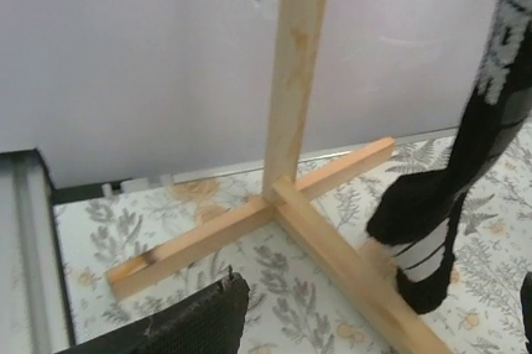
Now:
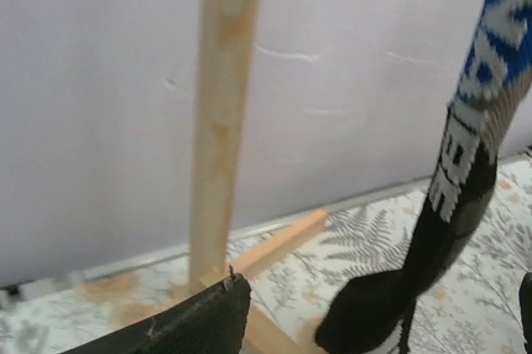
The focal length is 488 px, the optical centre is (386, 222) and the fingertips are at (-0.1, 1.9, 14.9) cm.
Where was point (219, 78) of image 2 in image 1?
out of view
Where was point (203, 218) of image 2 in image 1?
[278, 126]
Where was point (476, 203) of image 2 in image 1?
[524, 93]
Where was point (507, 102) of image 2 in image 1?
out of view
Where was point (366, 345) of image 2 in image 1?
[412, 235]
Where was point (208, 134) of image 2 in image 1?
[287, 41]
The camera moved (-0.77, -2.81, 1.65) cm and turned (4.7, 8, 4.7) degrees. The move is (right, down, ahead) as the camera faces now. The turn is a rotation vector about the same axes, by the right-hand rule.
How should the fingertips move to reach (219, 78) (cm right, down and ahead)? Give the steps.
Same point in image 1: out of view, so can't triangulate
Depth by eye ~ 23.6 cm
Right of the camera = (x - centre x) * depth / focal length = (219 - 386) * 23.6 / 488 = -8.1 cm
Down from the camera = (y - centre y) * depth / focal length = (78 - 222) * 23.6 / 488 = -7.0 cm
From the fingertips = (right, down, depth) - fingertips = (-8.1, -7.0, 23.6) - (-0.1, 1.9, 14.9) = (-8.0, -8.9, 8.7) cm
Between the fingers? no
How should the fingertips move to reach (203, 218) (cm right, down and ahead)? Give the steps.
Same point in image 1: (278, 126)
Lens distortion: small
With the camera's turn undone = (278, 126) rotated by (-4.7, -8, -4.7) degrees = (199, 176)
Shift in y = 176 - 218 = -42 px
Pixels from centre = 176 - 222 = -46 px
Depth = (focal length * move down - pixels from centre * move ahead) / shift = (488 * (-2.81) - (-46) * 1.65) / (-42) = (-1371.28 - (-75.9)) / (-42) = -1295.38 / (-42) = 30.8 cm
Right of the camera = (x - centre x) * depth / focal length = (203 - 386) * 30.8 / 488 = -11.6 cm
Down from the camera = (y - centre y) * depth / focal length = (218 - 222) * 30.8 / 488 = -0.3 cm
From the fingertips = (right, down, depth) - fingertips = (-11.6, -0.3, 30.8) - (-0.1, 1.9, 14.9) = (-11.5, -2.2, 15.9) cm
Between the fingers? no
